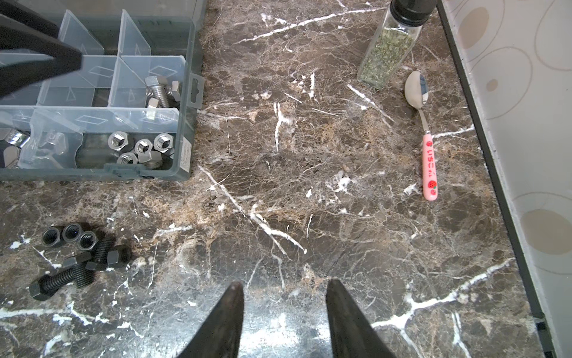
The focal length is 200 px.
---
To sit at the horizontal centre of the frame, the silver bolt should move right.
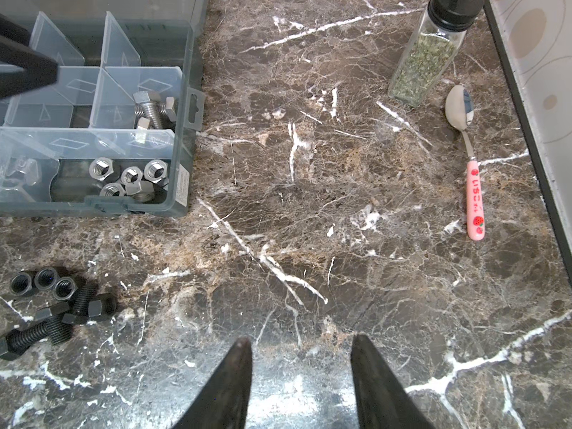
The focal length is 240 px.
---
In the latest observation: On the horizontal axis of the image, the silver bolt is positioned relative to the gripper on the left.
